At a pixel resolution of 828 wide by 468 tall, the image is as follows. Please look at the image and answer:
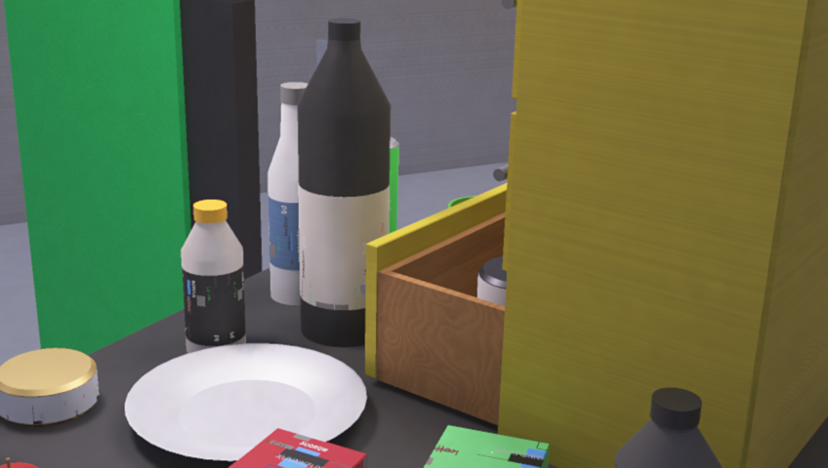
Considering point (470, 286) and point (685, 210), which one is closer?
point (685, 210)

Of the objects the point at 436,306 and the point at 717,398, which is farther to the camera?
the point at 436,306

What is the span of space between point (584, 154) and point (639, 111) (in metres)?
0.054

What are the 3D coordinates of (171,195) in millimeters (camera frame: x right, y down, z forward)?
(-494, -79, 2214)

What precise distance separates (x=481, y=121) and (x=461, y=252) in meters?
3.900

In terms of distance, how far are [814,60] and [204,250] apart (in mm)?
557

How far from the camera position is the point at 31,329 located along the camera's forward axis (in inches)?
128.13

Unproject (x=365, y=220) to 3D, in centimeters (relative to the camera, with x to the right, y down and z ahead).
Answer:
(-4.6, -1.2, 102.4)

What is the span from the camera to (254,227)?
7.200 ft

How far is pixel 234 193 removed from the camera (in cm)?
213.6

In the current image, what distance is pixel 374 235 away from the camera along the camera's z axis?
1036mm

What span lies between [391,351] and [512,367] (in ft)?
0.451

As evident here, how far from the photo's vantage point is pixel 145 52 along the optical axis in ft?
7.010

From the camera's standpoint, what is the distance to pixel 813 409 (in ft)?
2.975

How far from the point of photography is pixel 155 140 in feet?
7.195

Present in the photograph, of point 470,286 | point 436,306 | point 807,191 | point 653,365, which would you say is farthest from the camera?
point 470,286

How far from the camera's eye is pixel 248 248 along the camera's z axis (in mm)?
2192
